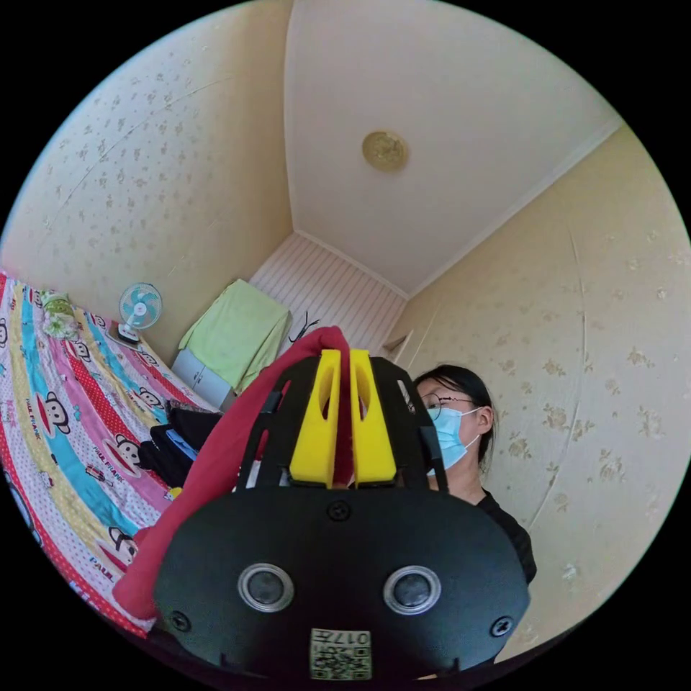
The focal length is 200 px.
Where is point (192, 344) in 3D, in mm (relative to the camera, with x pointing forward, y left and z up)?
(1893, 1776, 90)

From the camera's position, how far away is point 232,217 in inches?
58.95

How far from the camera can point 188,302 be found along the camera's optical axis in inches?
63.98

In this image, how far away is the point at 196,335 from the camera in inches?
75.68

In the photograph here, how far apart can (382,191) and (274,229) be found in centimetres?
145.8

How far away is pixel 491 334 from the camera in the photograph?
934mm

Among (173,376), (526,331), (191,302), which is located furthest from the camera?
(191,302)

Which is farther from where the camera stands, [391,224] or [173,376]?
[391,224]

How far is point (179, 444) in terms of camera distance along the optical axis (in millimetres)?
495

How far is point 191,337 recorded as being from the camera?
74.78 inches

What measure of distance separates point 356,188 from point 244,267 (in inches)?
62.68

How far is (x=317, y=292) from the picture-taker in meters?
2.72

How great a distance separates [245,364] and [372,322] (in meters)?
1.74

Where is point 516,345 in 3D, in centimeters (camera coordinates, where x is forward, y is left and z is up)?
(73.6, -75.7, 3.0)

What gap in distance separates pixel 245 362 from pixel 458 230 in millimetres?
2536

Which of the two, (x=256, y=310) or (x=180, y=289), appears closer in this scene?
(x=180, y=289)

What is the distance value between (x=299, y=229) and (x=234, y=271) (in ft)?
4.13

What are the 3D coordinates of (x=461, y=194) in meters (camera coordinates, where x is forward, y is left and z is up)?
(1.194, -0.903, 1.275)

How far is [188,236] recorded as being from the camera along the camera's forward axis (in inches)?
46.93

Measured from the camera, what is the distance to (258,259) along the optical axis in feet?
7.71

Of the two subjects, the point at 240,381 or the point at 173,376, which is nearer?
the point at 173,376

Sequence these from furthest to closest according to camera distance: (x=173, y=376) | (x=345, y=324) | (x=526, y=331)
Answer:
(x=345, y=324) > (x=173, y=376) > (x=526, y=331)

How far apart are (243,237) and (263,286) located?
80.1 centimetres
